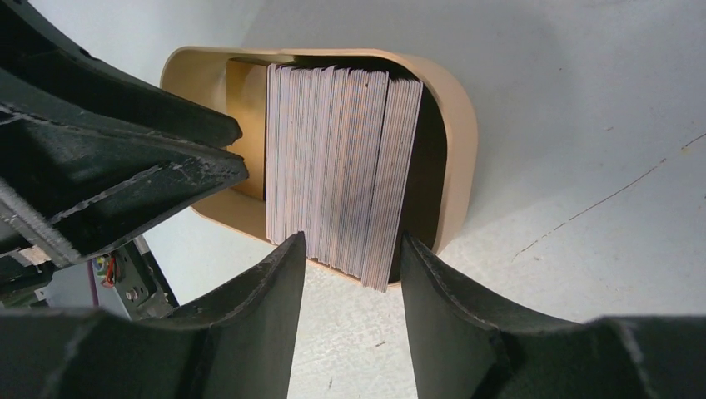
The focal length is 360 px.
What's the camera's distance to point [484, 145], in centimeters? 16.1 centimeters from the camera.
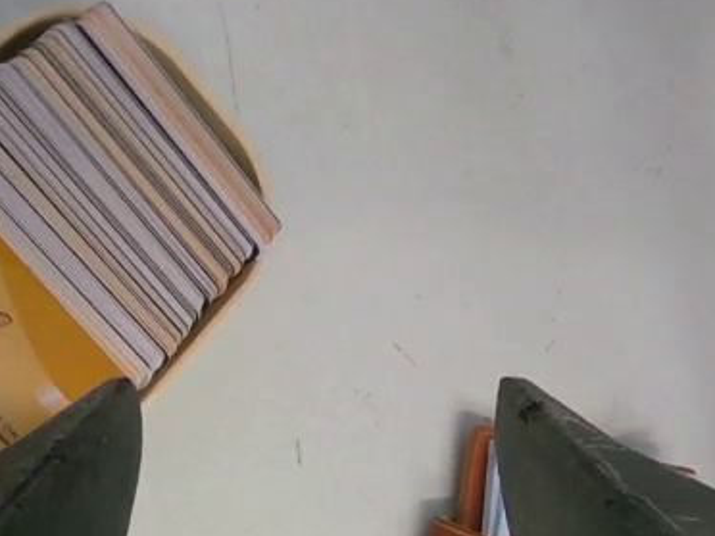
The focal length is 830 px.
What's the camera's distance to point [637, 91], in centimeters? 49.9 centimeters from the camera.
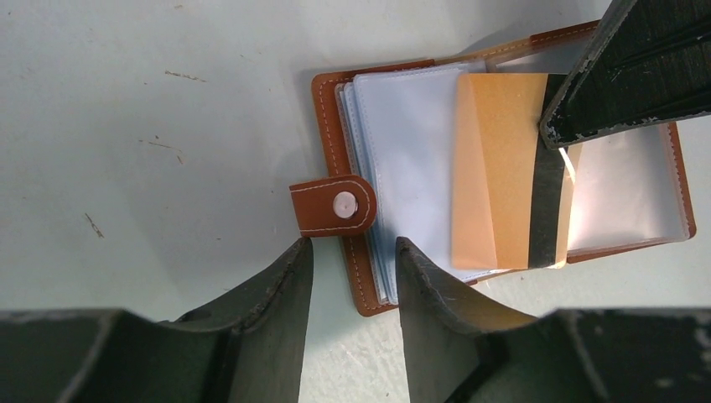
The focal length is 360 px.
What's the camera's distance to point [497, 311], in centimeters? 7.4 centimeters from the camera.
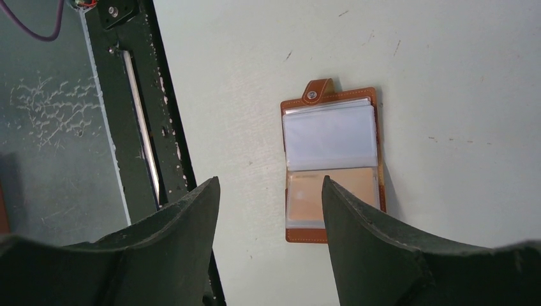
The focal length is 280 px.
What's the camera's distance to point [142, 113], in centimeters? 39.9 centimeters from the camera.
